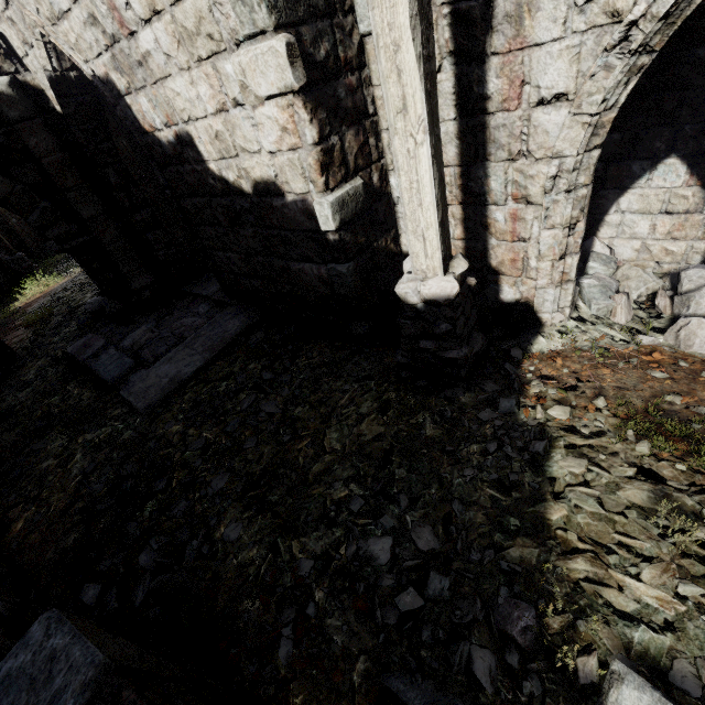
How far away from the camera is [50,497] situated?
406 centimetres

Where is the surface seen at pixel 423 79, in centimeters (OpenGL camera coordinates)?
(44, 170, -220)

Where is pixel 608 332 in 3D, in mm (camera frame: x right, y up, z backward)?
(2989, 238, -4113)

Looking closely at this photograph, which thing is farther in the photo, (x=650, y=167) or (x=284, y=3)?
(x=650, y=167)

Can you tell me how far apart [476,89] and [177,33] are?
2808 millimetres

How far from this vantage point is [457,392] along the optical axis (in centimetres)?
354

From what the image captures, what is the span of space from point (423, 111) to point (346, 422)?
105 inches

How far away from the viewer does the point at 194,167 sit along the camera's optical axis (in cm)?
450

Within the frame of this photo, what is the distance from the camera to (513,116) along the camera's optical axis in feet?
10.2

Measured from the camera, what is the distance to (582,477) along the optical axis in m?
2.55

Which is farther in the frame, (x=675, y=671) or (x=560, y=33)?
(x=560, y=33)

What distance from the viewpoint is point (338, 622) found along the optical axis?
2.24 metres

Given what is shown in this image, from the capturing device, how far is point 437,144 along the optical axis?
256 centimetres

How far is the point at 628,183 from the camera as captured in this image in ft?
18.0

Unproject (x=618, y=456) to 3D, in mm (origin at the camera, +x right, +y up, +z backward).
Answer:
(2000, -783, -2650)

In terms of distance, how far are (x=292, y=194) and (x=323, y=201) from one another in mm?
468

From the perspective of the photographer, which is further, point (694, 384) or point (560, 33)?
point (694, 384)

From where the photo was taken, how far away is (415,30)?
6.77 ft

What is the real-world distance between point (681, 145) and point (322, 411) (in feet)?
20.0

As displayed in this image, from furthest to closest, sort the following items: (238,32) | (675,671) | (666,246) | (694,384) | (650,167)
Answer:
(666,246) → (650,167) → (694,384) → (238,32) → (675,671)

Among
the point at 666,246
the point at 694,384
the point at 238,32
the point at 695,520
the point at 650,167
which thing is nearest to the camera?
the point at 695,520

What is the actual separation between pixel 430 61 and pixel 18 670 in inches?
143

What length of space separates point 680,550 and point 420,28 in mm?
3419
